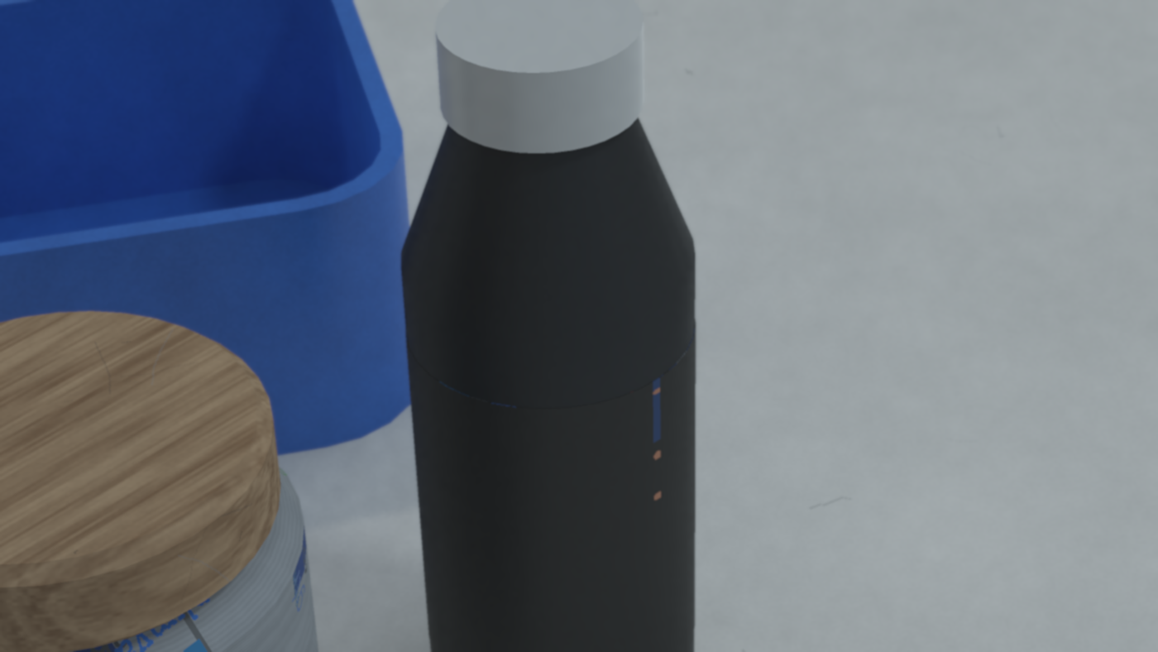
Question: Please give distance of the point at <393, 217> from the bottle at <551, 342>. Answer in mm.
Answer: around 118 millimetres

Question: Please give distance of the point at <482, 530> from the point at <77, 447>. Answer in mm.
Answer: around 82 millimetres

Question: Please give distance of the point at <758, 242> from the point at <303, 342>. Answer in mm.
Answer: around 118 millimetres

